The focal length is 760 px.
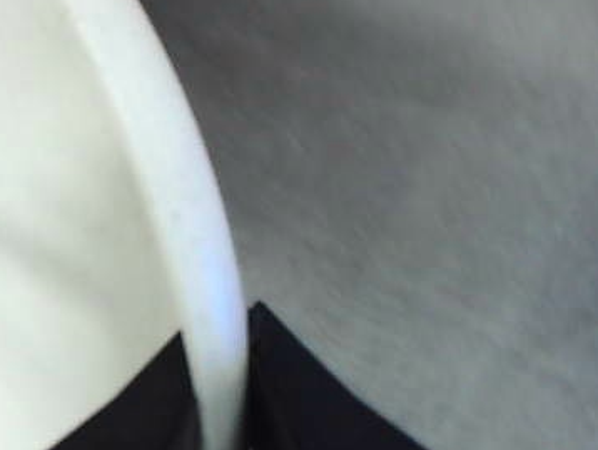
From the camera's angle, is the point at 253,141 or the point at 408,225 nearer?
the point at 408,225

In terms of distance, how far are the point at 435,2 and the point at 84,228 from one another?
0.252 meters

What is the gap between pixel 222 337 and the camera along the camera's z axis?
0.340 feet

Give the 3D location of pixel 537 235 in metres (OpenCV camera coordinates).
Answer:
(0.104, 0.004, 0.345)

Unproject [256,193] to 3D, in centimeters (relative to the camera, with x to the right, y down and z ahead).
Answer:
(-2.2, -1.6, 38.9)

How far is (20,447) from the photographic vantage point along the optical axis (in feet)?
0.623

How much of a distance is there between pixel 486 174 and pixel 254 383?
10.44 inches

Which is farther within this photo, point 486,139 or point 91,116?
point 486,139

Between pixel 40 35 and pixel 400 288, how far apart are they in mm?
249

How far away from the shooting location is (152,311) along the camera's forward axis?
0.497 ft

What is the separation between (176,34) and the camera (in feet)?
1.329

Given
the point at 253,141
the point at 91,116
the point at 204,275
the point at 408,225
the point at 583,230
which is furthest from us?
the point at 253,141

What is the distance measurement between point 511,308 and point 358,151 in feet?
0.327

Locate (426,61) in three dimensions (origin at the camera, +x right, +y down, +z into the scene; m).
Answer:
(0.060, -0.078, 0.362)

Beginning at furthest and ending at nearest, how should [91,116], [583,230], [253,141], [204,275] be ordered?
[253,141] > [583,230] > [91,116] > [204,275]

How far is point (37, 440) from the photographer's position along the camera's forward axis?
186mm

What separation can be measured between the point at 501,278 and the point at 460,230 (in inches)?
1.09

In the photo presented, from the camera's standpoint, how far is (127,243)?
153mm

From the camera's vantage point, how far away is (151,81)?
0.332ft

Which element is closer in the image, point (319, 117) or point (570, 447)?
point (570, 447)

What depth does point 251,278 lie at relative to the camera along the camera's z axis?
0.387 meters

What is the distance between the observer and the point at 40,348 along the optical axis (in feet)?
0.601
